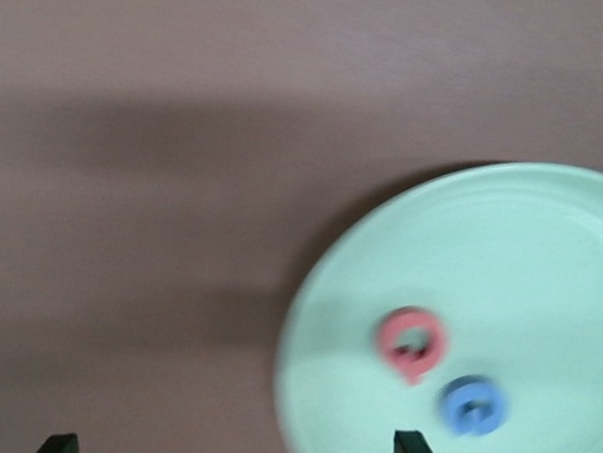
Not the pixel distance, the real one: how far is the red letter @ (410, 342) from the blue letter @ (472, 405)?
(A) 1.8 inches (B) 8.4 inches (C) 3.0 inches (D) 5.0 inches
A
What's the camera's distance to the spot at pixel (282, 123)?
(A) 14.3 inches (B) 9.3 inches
B
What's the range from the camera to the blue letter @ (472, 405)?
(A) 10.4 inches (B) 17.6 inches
A
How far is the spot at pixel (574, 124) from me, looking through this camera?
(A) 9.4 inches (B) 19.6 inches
A
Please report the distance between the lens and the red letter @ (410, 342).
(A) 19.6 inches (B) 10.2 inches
B
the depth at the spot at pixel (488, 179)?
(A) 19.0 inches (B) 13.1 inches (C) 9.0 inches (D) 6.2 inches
C
